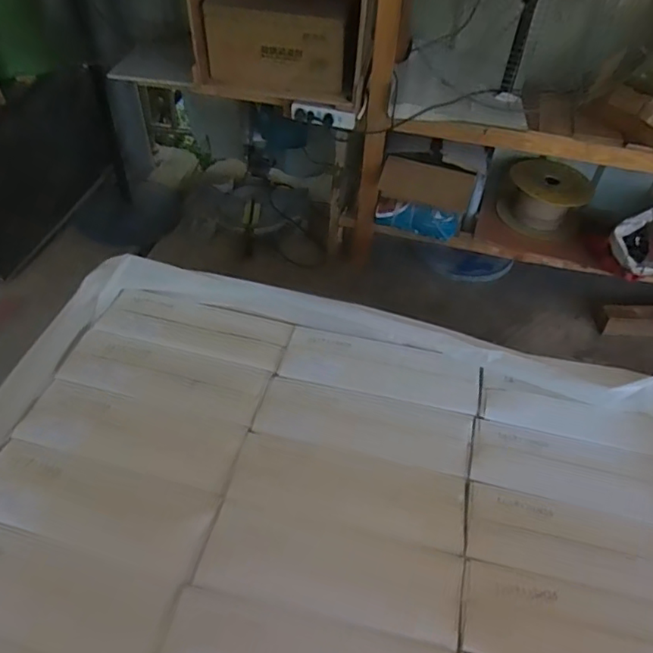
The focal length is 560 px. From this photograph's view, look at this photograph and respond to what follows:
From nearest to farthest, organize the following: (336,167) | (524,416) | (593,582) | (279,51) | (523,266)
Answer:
(593,582), (524,416), (279,51), (336,167), (523,266)

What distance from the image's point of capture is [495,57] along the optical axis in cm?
182.2

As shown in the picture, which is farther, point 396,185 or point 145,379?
point 396,185

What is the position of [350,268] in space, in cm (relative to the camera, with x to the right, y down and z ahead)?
(9.3, -22.7, 219.7)

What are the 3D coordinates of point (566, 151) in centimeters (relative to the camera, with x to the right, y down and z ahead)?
(76.9, -56.0, 180.0)

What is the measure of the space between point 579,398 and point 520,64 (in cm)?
140.2

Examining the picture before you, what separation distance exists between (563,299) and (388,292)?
2.167ft

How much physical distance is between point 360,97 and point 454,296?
2.819 feet

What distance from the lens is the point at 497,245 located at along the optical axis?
2.165m

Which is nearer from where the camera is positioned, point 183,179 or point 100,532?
point 100,532

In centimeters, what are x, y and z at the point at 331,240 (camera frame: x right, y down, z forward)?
(1.9, -33.8, 220.4)

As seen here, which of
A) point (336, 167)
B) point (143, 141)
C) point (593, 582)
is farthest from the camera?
point (143, 141)

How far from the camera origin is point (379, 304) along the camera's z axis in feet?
7.222

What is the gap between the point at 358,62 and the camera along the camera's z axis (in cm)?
167.5

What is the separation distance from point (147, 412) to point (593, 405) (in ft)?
2.125

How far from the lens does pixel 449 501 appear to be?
2.483 ft

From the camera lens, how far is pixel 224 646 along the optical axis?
62.1 cm

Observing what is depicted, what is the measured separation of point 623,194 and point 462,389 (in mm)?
1923

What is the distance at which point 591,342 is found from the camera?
206.9 centimetres

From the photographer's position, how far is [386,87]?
5.650 ft

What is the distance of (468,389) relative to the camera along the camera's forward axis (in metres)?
0.873

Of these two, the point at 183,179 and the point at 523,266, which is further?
the point at 183,179

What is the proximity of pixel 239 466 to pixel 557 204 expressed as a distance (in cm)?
181.1
